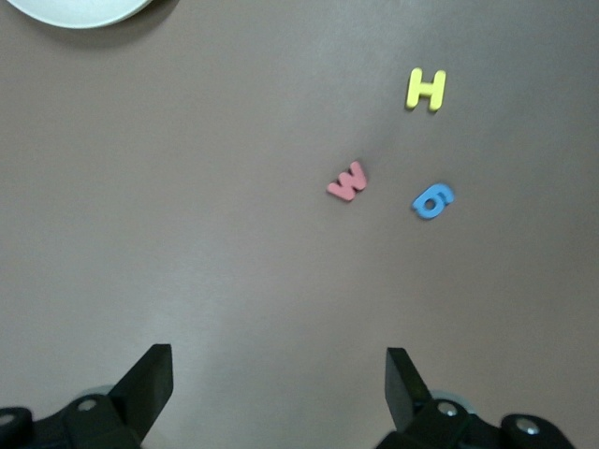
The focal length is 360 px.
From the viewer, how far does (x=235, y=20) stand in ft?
1.07

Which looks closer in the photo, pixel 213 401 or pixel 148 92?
pixel 148 92

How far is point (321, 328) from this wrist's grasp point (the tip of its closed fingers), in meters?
0.19

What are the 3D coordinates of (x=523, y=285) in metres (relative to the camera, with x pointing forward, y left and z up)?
(0.334, -0.205, -0.053)

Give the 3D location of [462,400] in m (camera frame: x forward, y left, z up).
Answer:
(0.350, -0.156, -0.168)

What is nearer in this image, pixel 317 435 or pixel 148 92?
pixel 148 92

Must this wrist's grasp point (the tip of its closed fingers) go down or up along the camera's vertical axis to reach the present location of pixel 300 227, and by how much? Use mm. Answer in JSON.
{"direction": "up", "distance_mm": 63}

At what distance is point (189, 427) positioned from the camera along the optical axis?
0.37m

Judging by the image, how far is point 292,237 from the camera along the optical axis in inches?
13.57

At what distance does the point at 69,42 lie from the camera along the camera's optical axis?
0.34 meters

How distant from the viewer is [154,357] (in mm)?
135

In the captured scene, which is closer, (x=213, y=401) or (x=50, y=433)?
(x=50, y=433)

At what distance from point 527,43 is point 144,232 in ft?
1.27

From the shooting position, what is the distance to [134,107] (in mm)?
341

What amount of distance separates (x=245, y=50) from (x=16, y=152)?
24.8 cm

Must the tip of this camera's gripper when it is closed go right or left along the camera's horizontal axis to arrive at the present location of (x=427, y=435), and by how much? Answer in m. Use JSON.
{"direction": "right", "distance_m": 0.042}

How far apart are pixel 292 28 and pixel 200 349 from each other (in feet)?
1.04

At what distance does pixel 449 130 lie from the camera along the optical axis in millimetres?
324

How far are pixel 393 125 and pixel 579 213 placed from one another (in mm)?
185

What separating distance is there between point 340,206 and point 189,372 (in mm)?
227

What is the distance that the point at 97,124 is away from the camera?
0.34 metres

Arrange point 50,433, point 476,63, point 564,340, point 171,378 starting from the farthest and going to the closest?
point 564,340, point 476,63, point 171,378, point 50,433

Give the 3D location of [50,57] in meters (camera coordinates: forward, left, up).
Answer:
(0.341, 0.239, 0.162)

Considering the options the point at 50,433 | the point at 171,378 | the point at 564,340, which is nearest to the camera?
the point at 50,433

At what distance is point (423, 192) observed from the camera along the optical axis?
1.084ft

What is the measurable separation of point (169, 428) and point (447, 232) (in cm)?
34.4

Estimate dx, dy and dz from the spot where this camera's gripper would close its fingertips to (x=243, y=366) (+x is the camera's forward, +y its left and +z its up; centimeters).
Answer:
(19.8, 4.8, -7.6)
